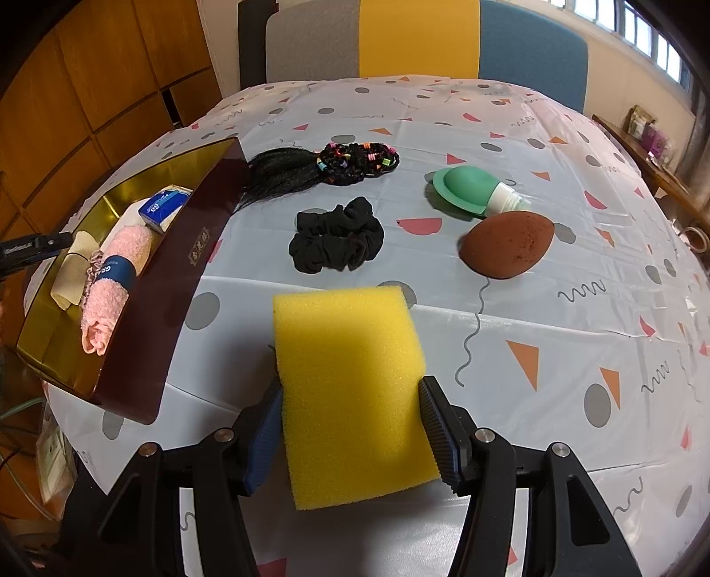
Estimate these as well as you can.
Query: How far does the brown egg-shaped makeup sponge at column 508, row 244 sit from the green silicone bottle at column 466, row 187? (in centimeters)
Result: 7.4 cm
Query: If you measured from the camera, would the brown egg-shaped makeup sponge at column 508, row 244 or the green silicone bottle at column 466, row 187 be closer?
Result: the brown egg-shaped makeup sponge
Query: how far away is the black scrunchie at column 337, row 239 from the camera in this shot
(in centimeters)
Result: 17.7 cm
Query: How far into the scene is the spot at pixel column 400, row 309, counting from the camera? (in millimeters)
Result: 137 mm
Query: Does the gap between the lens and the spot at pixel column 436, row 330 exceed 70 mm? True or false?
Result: true
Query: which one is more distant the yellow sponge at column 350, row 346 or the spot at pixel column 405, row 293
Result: the spot at pixel column 405, row 293
